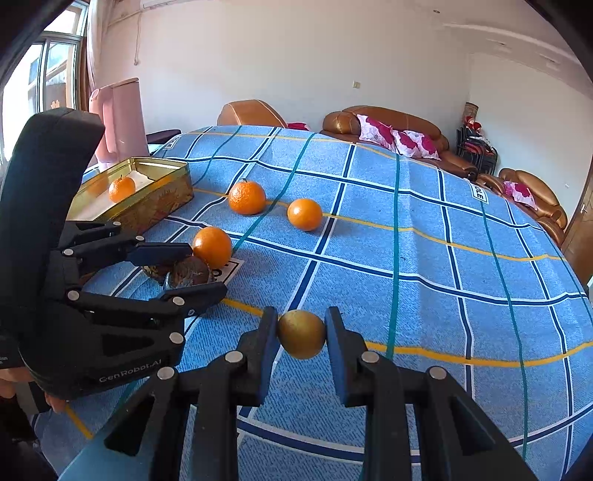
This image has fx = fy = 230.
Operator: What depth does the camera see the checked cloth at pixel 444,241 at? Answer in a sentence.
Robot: It's roughly 24.4 cm from the lens.
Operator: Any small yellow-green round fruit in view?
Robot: yes
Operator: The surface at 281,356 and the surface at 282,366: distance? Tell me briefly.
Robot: Just about 0.7 cm.
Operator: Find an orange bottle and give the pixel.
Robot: I don't see an orange bottle.
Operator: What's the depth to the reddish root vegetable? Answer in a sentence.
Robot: I can't see the reddish root vegetable here.
